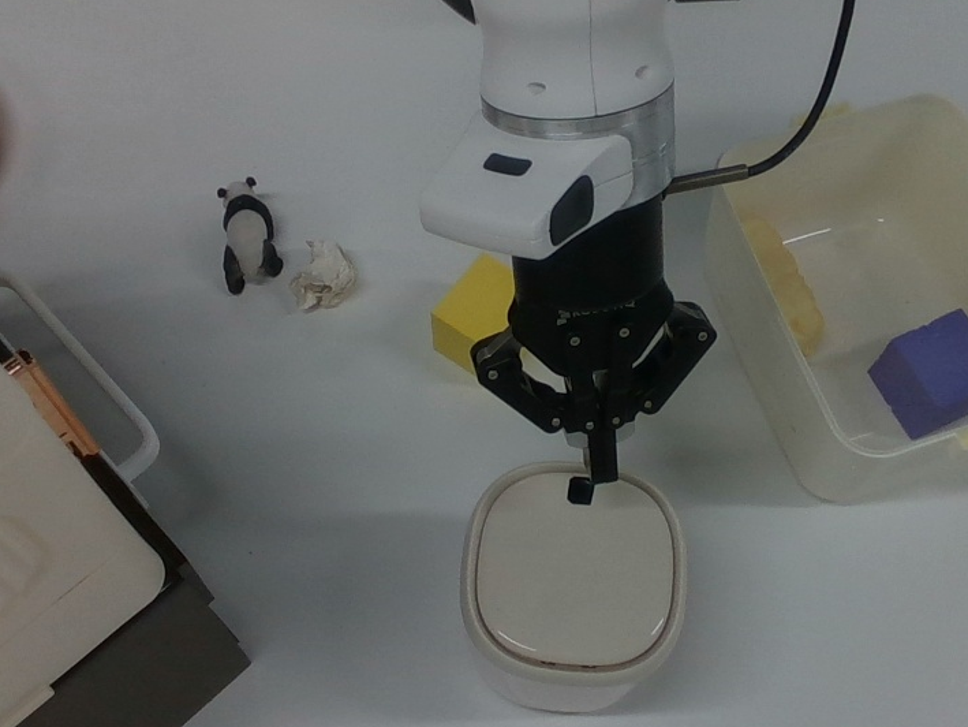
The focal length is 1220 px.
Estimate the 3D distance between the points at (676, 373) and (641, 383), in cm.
2.4
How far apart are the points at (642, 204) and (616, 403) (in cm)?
11.8
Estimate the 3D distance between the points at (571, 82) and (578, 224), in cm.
5.9
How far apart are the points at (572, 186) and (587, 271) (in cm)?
6.4
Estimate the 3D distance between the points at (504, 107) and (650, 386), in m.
0.18
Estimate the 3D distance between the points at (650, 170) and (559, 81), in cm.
6.2
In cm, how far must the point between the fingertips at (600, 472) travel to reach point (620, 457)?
1.8
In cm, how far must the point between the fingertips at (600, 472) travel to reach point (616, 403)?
5.7
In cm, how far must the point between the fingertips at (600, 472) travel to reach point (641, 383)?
6.1
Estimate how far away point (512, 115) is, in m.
0.52
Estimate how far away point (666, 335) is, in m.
0.63
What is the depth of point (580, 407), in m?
0.64
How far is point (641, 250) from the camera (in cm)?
56.6
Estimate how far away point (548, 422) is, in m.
0.64
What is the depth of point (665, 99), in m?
0.53
